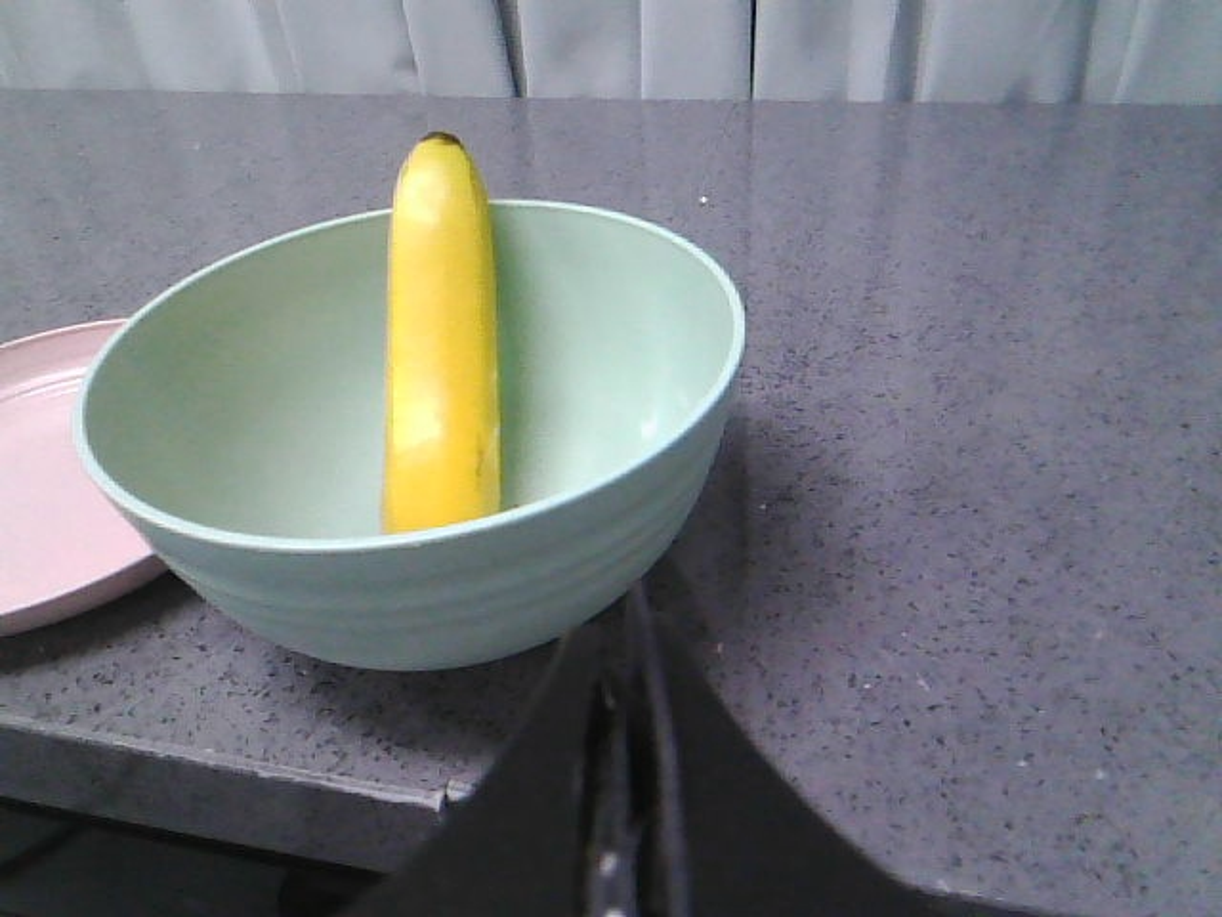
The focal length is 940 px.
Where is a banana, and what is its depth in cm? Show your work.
Pixel: (443, 405)
Opposite edges: (388, 332), (495, 332)
Span in pixels = 495 − 388 = 107 px
Real span ≈ 3.7 cm
Depth = focal length × real span / span in pixels = 940 × 3.7 / 107 = 32.5 cm
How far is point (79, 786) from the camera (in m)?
0.311
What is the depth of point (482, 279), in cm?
34.0
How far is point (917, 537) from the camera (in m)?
0.343
